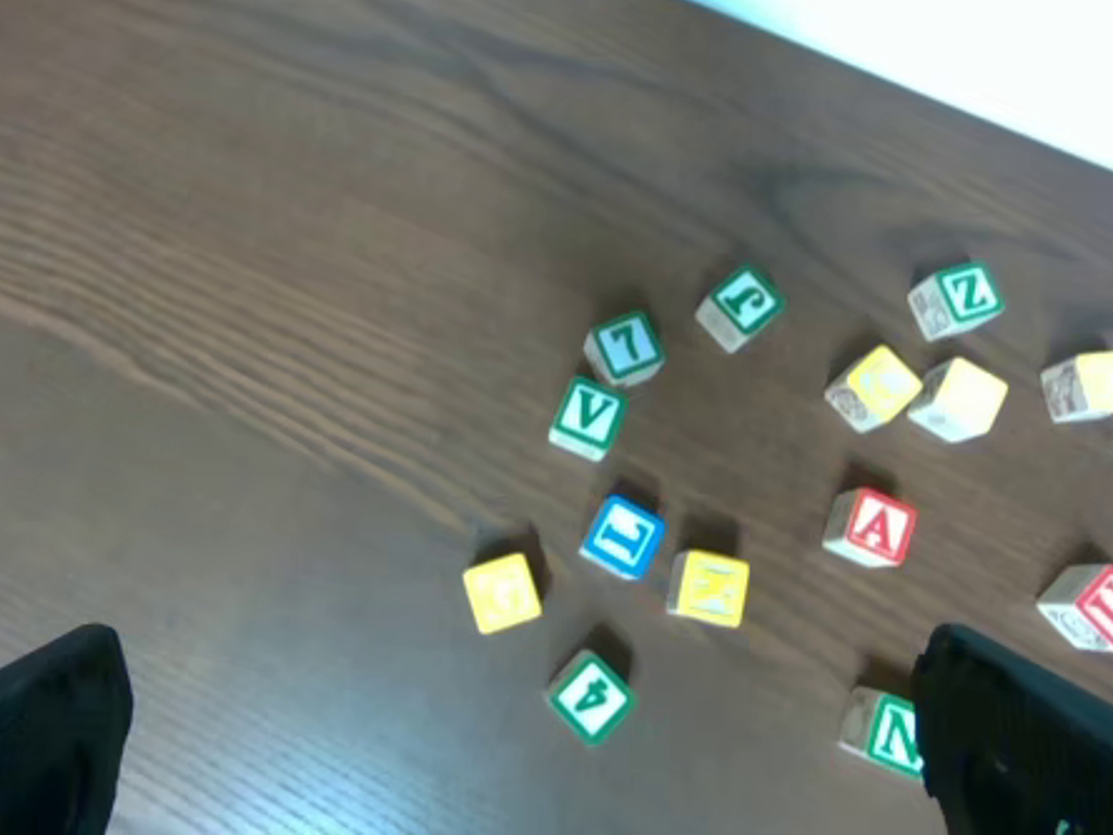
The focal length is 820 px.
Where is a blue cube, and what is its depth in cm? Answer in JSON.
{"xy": [627, 530], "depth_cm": 38.9}
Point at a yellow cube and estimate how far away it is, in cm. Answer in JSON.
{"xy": [500, 585], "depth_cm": 38.1}
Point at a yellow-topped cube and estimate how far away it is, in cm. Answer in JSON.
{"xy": [873, 392], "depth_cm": 41.0}
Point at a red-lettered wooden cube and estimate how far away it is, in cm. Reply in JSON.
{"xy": [1096, 608], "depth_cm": 38.6}
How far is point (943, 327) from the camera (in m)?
0.432
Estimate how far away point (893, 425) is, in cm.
43.7
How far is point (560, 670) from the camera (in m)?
0.401
